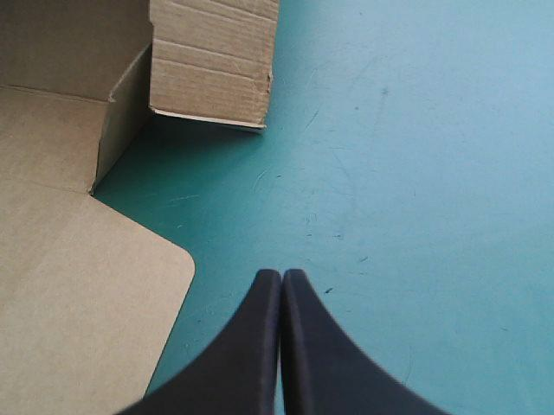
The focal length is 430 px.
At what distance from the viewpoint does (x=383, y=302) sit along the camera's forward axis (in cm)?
26.2

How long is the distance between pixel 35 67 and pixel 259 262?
284mm

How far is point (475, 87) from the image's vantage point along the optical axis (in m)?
0.40

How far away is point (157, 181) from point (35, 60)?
0.596ft

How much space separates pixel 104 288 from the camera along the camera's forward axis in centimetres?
26.5

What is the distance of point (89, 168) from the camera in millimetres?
331

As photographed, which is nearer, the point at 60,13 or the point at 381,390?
the point at 381,390

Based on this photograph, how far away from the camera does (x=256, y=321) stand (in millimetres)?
89

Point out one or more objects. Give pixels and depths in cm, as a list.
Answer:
- lid (77, 294): 26.2 cm

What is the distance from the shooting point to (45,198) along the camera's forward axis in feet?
1.02

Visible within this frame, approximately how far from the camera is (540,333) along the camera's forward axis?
0.817ft

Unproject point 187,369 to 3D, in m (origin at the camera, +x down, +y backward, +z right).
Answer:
(0.031, -0.072, -0.015)

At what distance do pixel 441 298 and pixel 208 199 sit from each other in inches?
6.70

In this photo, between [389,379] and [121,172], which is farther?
[121,172]

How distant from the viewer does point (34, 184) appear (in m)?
0.32

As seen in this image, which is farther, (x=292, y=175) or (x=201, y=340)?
(x=292, y=175)

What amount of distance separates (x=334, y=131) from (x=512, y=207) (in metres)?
0.14

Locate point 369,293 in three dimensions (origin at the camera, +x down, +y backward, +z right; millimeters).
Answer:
(66, -265, 58)
